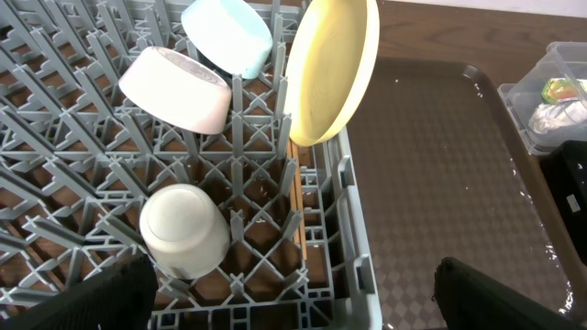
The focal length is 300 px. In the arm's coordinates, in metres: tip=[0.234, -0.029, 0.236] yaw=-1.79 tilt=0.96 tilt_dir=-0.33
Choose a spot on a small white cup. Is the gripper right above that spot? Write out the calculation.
Small white cup: pixel (183, 228)
Spot straight below the gripper: (257, 308)
Offset right in the picture ≈ -0.064 m
Offset up in the picture ≈ 0.050 m
Picture right, in the arm's axes = (cos(yaw), sin(yaw)) = (cos(-1.79), sin(-1.79)) = (-0.217, -0.976)
Picture up, in the arm's axes = (-sin(yaw), cos(yaw)) = (0.976, -0.217)
Move = offset right * picture right + offset up * picture up = -0.064 * (-0.217, -0.976) + 0.050 * (0.976, -0.217) = (0.063, 0.052) m
Target = tip + move = (0.234, -0.029) + (0.063, 0.052) = (0.297, 0.023) m
Length of the move = sqrt(0.063^2 + 0.052^2) = 0.082 m
Lined up (within 0.02 m)? 0.082 >= 0.02, so no
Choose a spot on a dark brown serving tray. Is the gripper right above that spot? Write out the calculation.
Dark brown serving tray: pixel (440, 165)
Spot straight below the gripper: (257, 308)
Offset right in the picture ≈ 0.249 m
Offset up in the picture ≈ 0.189 m
Picture right, in the arm's axes = (cos(yaw), sin(yaw)) = (cos(-1.79), sin(-1.79)) = (-0.217, -0.976)
Picture up, in the arm's axes = (-sin(yaw), cos(yaw)) = (0.976, -0.217)
Move = offset right * picture right + offset up * picture up = 0.249 * (-0.217, -0.976) + 0.189 * (0.976, -0.217) = (0.130, -0.284) m
Target = tip + move = (0.234, -0.029) + (0.130, -0.284) = (0.364, -0.313) m
Length of the move = sqrt(0.130^2 + (-0.284)^2) = 0.312 m
Lined up (within 0.02 m)? 0.312 >= 0.02, so no
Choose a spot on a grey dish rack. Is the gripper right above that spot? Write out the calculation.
Grey dish rack: pixel (353, 228)
Spot straight below the gripper: (257, 308)
Offset right in the picture ≈ 0.077 m
Offset up in the picture ≈ 0.062 m
Picture right, in the arm's axes = (cos(yaw), sin(yaw)) = (cos(-1.79), sin(-1.79)) = (-0.217, -0.976)
Picture up, in the arm's axes = (-sin(yaw), cos(yaw)) = (0.976, -0.217)
Move = offset right * picture right + offset up * picture up = 0.077 * (-0.217, -0.976) + 0.062 * (0.976, -0.217) = (0.044, -0.089) m
Target = tip + move = (0.234, -0.029) + (0.044, -0.089) = (0.278, -0.118) m
Length of the move = sqrt(0.044^2 + (-0.089)^2) = 0.099 m
Lined up (within 0.02 m)? 0.099 >= 0.02, so no
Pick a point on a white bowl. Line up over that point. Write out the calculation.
White bowl: pixel (174, 89)
Spot straight below the gripper: (257, 308)
Offset right in the picture ≈ -0.097 m
Offset up in the picture ≈ 0.185 m
Picture right, in the arm's axes = (cos(yaw), sin(yaw)) = (cos(-1.79), sin(-1.79)) = (-0.217, -0.976)
Picture up, in the arm's axes = (-sin(yaw), cos(yaw)) = (0.976, -0.217)
Move = offset right * picture right + offset up * picture up = -0.097 * (-0.217, -0.976) + 0.185 * (0.976, -0.217) = (0.202, 0.055) m
Target = tip + move = (0.234, -0.029) + (0.202, 0.055) = (0.436, 0.026) m
Length of the move = sqrt(0.202^2 + 0.055^2) = 0.209 m
Lined up before moving (within 0.02 m)? 0.209 >= 0.02, so no
